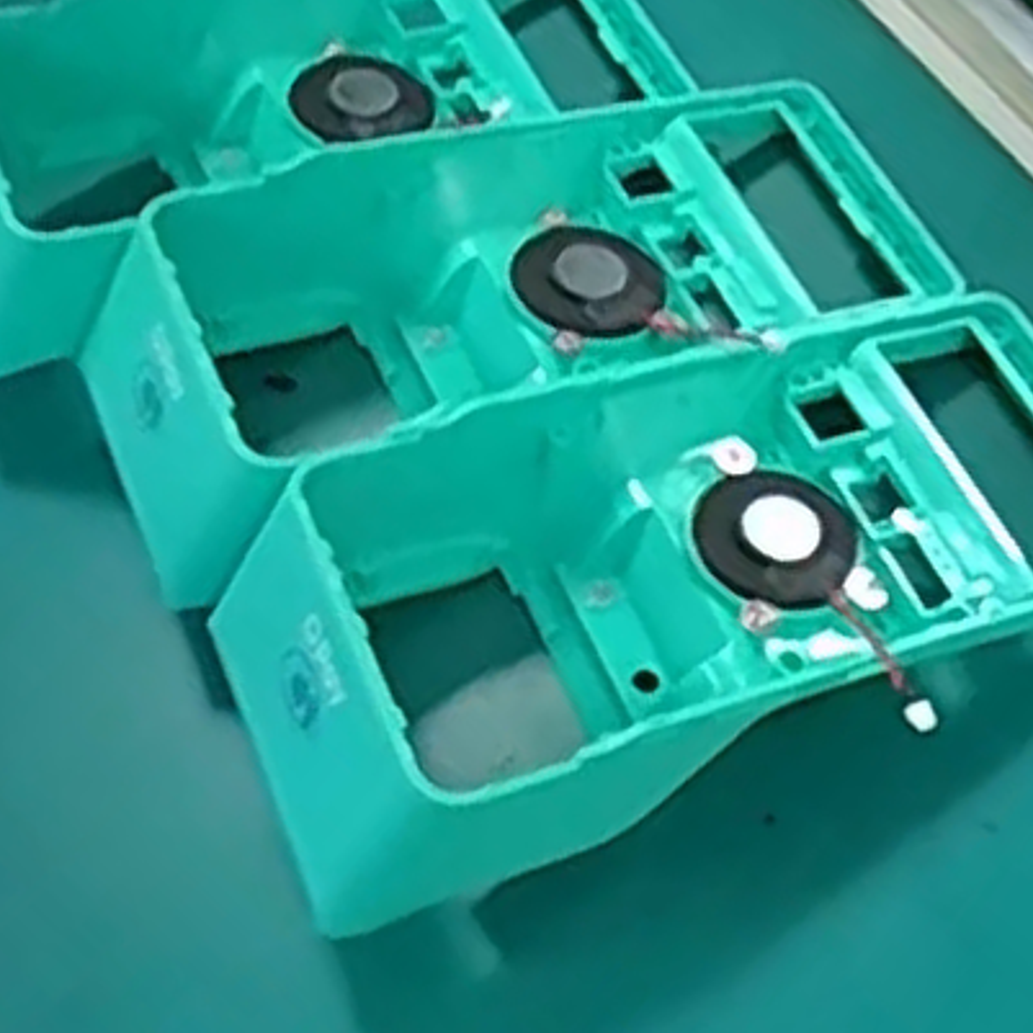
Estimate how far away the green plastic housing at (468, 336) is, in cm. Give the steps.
Edge pixels: (105, 443), (849, 124)
True size ~ 18.0 cm
Apparent size = sqrt((849 - 105)**2 + (443 - 124)**2) = 810 px
Focal length ~ 1710 px
Depth = focal length * true size / apparent size = 1710 * 18.0 / 810 = 38.0 cm
